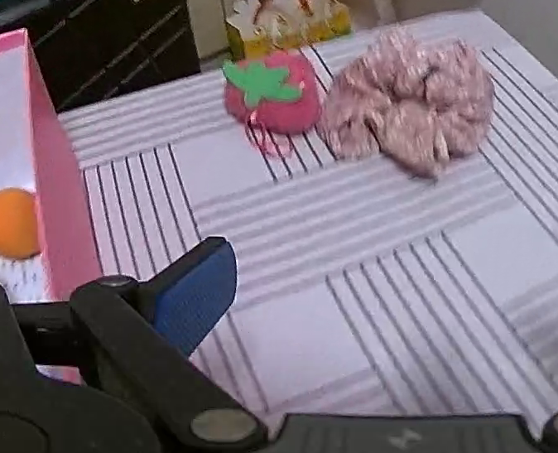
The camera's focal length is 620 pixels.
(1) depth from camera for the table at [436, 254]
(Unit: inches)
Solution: 13.0 in
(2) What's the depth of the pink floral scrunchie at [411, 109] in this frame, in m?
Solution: 0.357 m
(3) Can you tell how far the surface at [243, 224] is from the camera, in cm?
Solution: 35.7 cm
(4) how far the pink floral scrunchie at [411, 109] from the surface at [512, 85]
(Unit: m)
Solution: 0.106 m
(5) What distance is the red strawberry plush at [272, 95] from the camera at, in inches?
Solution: 14.8 in
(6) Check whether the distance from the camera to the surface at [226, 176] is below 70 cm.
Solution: yes
